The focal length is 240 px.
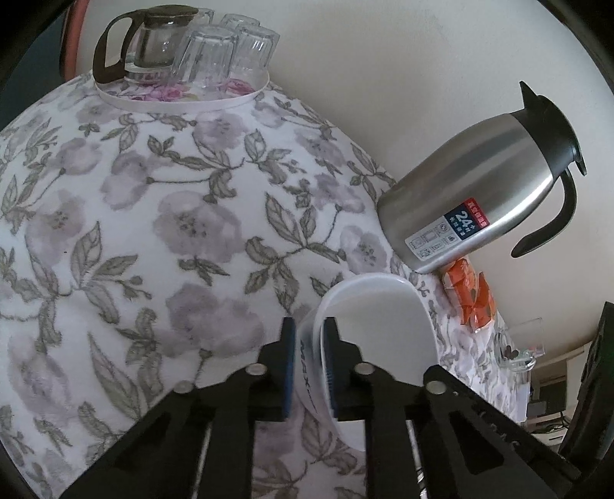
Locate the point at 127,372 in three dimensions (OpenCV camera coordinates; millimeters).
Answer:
(-111, 67, 104)

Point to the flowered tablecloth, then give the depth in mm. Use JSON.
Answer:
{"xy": [173, 231], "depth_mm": 154}

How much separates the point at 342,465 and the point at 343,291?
15.0 cm

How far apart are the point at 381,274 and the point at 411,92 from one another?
0.300 meters

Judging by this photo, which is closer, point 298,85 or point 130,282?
point 130,282

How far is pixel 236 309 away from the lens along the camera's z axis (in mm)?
157

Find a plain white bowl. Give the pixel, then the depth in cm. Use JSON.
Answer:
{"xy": [379, 338], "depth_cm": 16.8}

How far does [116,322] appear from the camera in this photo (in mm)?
111

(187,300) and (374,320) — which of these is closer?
(187,300)

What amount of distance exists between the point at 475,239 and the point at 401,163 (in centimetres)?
19.8

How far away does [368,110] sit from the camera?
0.996 feet

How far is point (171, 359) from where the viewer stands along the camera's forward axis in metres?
0.121

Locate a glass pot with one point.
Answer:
[157,48]

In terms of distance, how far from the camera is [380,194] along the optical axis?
303mm

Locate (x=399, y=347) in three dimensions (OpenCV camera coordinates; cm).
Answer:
(7.1, 6.4, 16.2)

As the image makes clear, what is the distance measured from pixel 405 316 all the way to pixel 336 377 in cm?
10.5

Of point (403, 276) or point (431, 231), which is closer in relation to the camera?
point (431, 231)

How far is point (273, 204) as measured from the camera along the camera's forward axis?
0.681 feet

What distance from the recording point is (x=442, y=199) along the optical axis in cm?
20.2

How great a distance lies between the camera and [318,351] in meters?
0.105
